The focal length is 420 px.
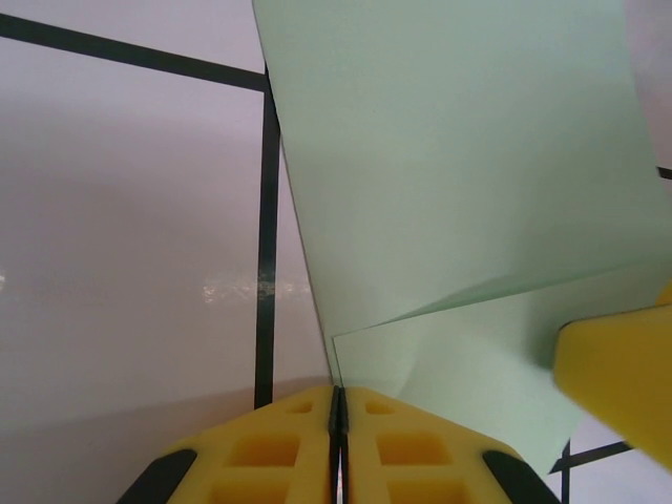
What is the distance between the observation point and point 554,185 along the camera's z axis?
0.430 ft

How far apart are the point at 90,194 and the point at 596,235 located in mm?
149

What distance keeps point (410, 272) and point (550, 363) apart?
0.198ft

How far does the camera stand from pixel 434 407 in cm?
10.9

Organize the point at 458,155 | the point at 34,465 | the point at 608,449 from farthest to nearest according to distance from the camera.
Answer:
the point at 608,449
the point at 458,155
the point at 34,465

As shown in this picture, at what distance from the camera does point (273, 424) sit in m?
0.072

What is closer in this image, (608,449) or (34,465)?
(34,465)

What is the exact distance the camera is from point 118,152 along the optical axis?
0.253 feet

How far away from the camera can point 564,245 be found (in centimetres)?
13.3

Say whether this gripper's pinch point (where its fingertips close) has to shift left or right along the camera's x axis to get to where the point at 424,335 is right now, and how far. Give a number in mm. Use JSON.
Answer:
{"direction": "right", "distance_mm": 22}

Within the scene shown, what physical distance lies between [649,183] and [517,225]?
73mm

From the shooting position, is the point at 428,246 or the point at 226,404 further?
the point at 428,246

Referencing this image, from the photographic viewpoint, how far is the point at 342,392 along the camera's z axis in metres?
0.089

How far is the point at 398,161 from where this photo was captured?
0.105 meters

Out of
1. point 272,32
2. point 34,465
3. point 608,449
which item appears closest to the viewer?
point 34,465

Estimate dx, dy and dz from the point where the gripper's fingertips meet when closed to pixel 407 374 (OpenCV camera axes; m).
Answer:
(0.017, -0.004, 0.012)

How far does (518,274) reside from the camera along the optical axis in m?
0.123

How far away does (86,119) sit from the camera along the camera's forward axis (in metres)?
0.075

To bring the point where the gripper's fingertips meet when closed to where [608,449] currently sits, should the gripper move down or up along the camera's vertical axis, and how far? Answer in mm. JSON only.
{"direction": "down", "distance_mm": 33}

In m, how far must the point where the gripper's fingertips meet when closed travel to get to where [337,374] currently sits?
0.007

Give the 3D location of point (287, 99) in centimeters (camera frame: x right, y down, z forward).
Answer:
(-1.0, -3.4, 9.2)

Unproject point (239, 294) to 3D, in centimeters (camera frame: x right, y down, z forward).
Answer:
(-2.0, 0.8, 8.7)

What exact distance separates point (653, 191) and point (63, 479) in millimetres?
199

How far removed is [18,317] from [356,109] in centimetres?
8.0

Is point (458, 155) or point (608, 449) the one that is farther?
point (608, 449)

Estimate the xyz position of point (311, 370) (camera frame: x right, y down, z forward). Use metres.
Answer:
(-0.005, 0.026, 0.094)
